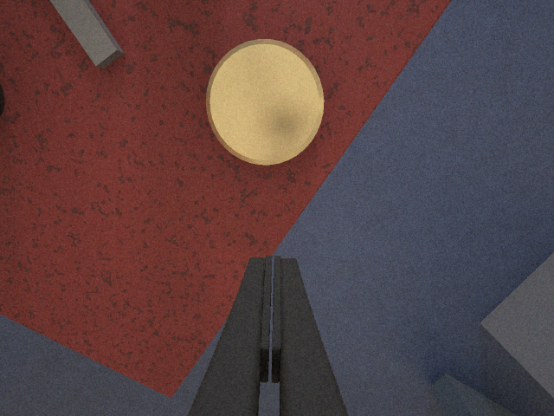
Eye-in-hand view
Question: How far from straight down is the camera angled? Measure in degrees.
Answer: 17

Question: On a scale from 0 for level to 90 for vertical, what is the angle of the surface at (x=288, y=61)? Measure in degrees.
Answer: 0

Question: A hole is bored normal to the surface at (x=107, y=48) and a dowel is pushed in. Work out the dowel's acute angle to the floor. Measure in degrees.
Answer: 89

